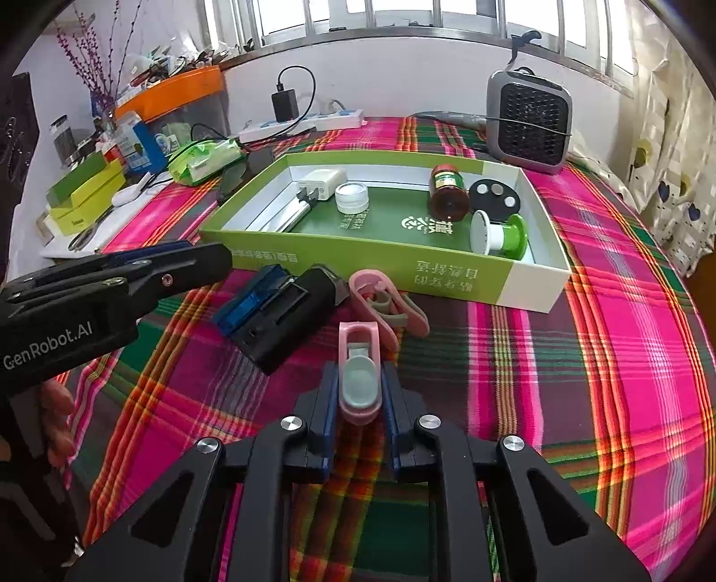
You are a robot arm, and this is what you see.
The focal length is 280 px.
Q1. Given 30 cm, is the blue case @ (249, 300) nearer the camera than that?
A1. Yes.

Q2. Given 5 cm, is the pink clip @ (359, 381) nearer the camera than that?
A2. No.

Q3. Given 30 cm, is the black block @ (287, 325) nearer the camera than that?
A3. Yes.

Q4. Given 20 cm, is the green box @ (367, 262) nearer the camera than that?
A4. Yes.

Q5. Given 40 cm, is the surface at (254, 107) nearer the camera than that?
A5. No.

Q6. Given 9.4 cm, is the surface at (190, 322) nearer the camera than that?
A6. No.

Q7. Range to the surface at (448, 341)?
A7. Around 13.8 cm.

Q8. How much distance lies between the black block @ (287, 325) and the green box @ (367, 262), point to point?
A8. Around 5.5 cm.

